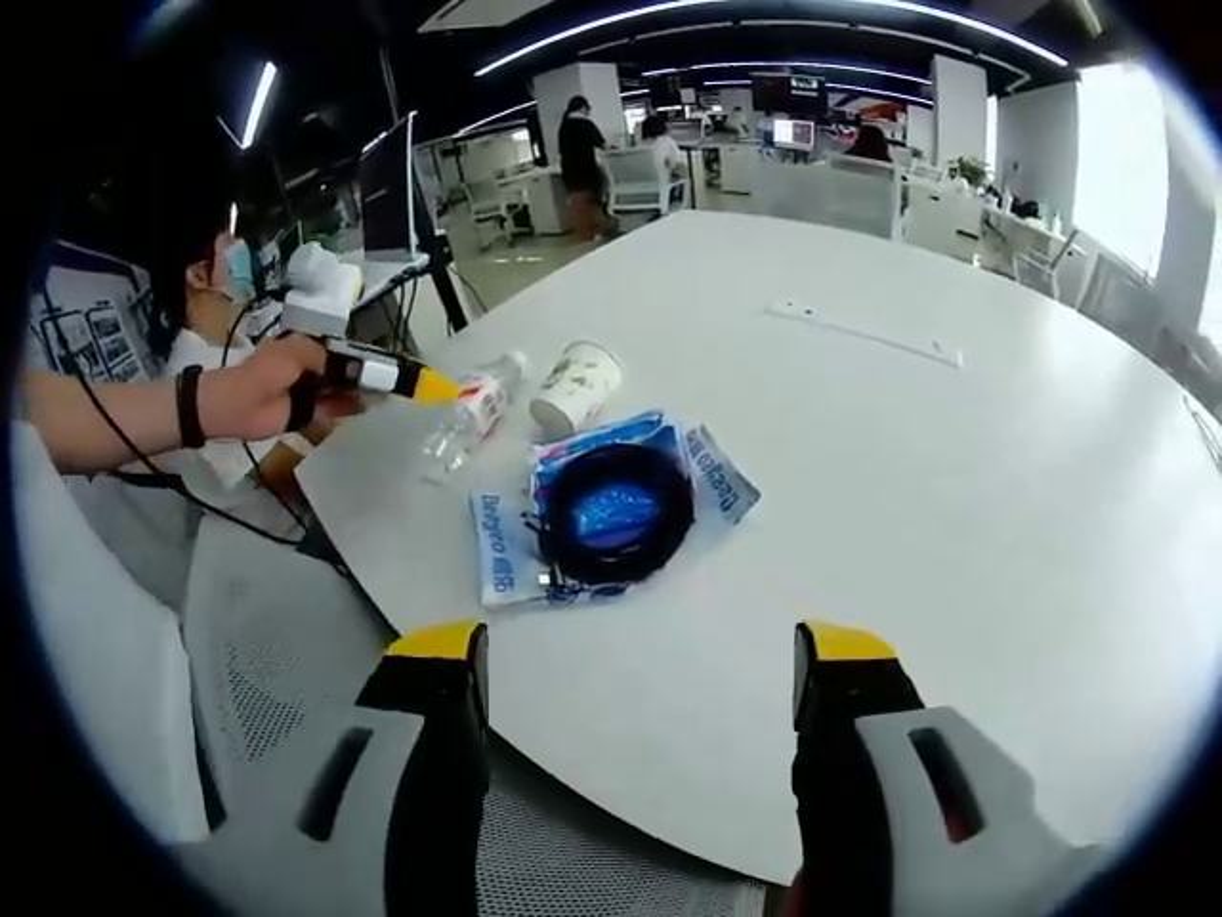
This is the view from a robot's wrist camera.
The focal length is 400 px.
[request] Is the measured width of the paper cup located at column 587, row 373 above 9 centimetres? True or false?
[reply] false
[request] Using the wrist camera's axes, express the position of the bottle located at column 493, row 383 relative to the paper cup located at column 587, row 373 as left/right, up/down and forward/back distances.
[reply] left by 10.2 centimetres, then down by 0.2 centimetres, then forward by 3.2 centimetres
